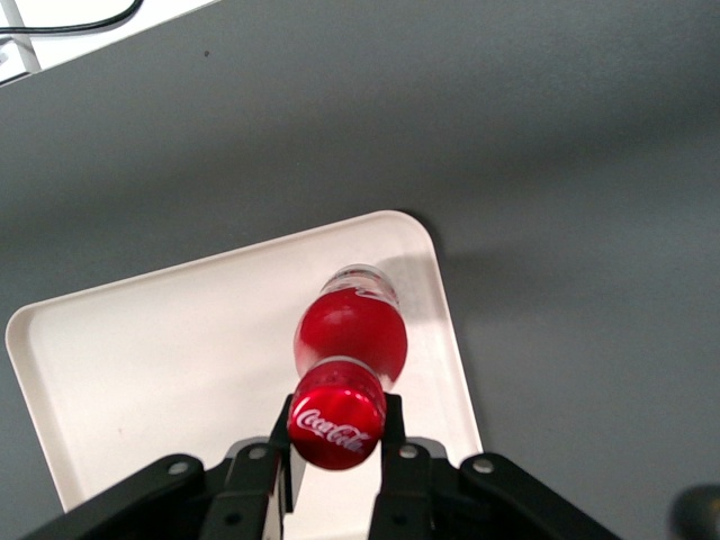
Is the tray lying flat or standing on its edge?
The tray is lying flat on the grey surface.
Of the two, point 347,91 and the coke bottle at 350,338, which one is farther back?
point 347,91
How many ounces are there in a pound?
There are 16 ounces in a pound.
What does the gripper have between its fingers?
A red Coca-Cola bottle
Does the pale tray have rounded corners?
Yes, it does
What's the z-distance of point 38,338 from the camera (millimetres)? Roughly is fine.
363 millimetres
